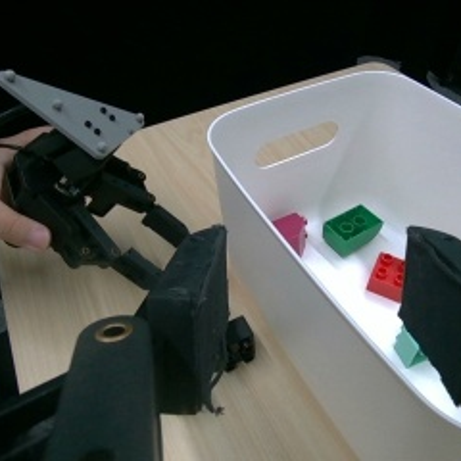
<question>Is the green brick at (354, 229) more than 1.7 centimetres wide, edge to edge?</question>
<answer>Yes</answer>
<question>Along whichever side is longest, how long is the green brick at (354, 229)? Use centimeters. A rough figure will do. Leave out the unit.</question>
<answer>5</answer>
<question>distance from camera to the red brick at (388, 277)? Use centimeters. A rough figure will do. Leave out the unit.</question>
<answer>36</answer>
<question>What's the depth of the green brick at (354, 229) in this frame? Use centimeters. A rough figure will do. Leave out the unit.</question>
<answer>39</answer>
